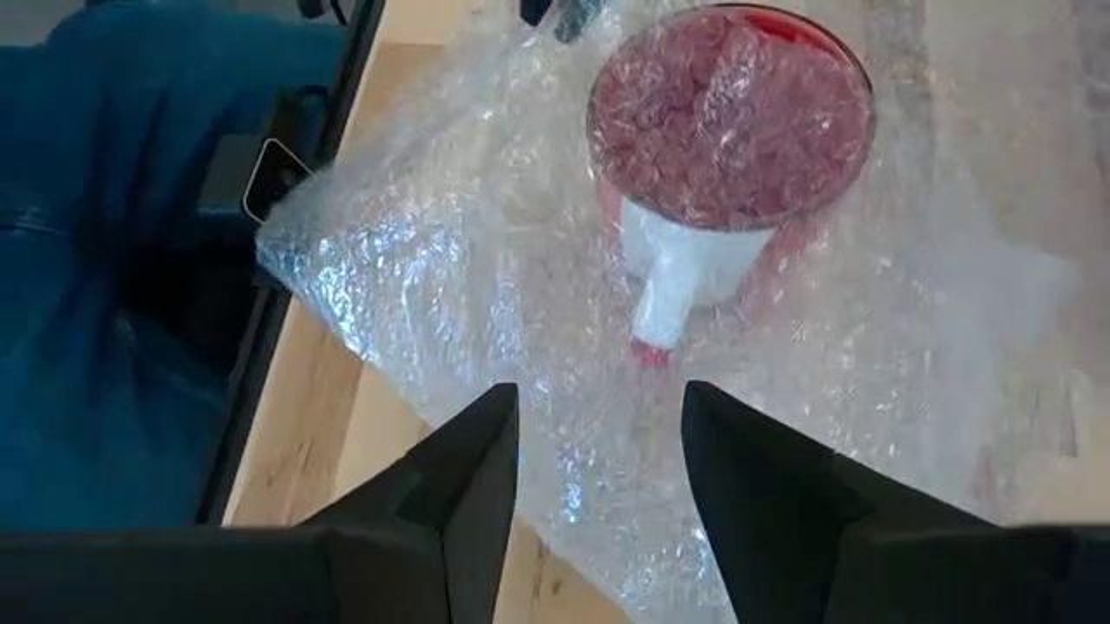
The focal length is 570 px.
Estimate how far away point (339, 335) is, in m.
0.276
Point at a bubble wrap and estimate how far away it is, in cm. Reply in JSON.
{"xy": [441, 243], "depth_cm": 27.7}
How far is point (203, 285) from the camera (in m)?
0.543
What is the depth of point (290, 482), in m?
0.251
